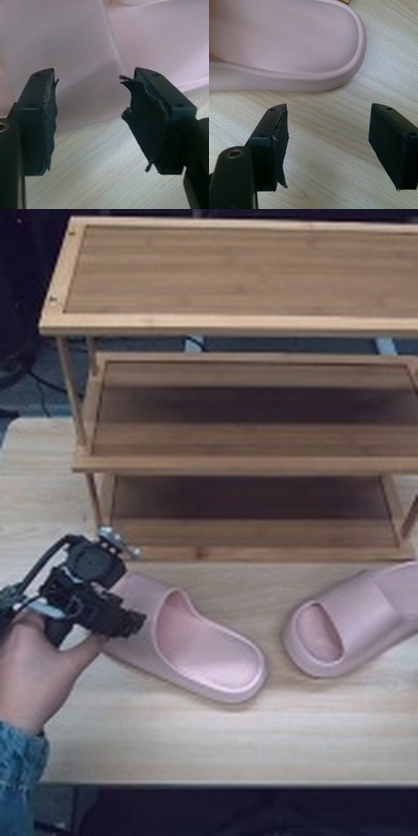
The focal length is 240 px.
- What's the distance from my viewpoint to the point at x=63, y=150, in centimetres? A rough figure will do. Don't use digits.
- twenty centimetres
- What is the Euclidean distance between the point at x=12, y=66 and the point at x=119, y=132, in centimetres? A rough figure will do. Don't use digits.
- ten centimetres
- Is the point at x=60, y=167 at less than 8.8 centimetres from the camera? Reply YES or NO.
- NO
- Measure how far the point at x=46, y=178 and the point at x=178, y=171 are from each other. Report lengths in centimetres. A rough figure will do. Don't use digits.
- thirteen centimetres
- Length of the straight line joining the point at x=51, y=186 and the point at x=63, y=150, in centimetres? A rough figure will do. Don't use digits.
- three centimetres
- Judging by depth only, is the point at x=46, y=178 nearer to the viewer than the point at x=12, y=66? Reply YES or NO.
- NO
- I'd like the distance from the camera to the point at x=51, y=186. Report lengths in centimetres. A rough figure will do. Don't use digits.
- twenty centimetres
- Range to the point at x=178, y=171, in centimetres? A rough figure will do. Don't use digits.
- nine centimetres
